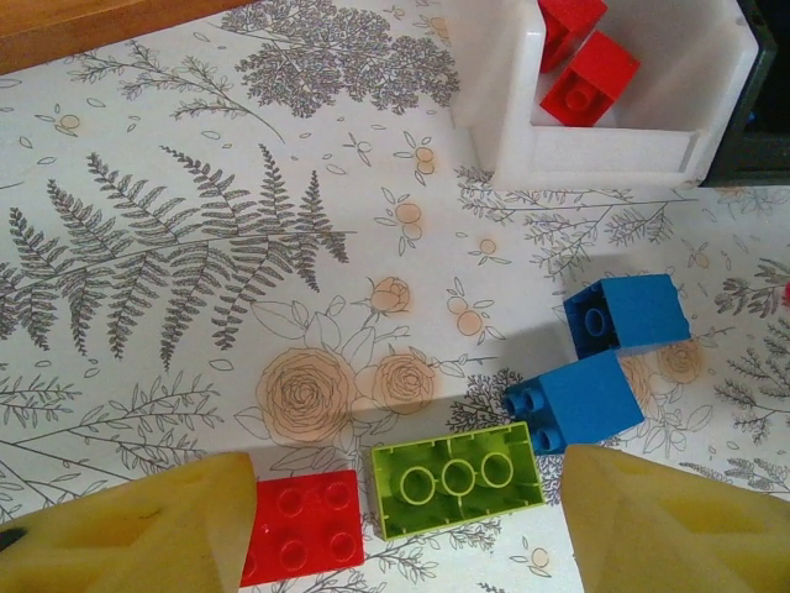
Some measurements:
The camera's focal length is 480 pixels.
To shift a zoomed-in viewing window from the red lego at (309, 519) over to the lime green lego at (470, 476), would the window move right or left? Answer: Right
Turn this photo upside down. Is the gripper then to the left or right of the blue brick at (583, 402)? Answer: Right
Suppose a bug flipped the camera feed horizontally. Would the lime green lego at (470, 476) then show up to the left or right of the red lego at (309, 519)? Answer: Left
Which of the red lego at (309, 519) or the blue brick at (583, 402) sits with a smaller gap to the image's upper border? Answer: The blue brick
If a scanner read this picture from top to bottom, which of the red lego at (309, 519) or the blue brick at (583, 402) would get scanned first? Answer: The blue brick
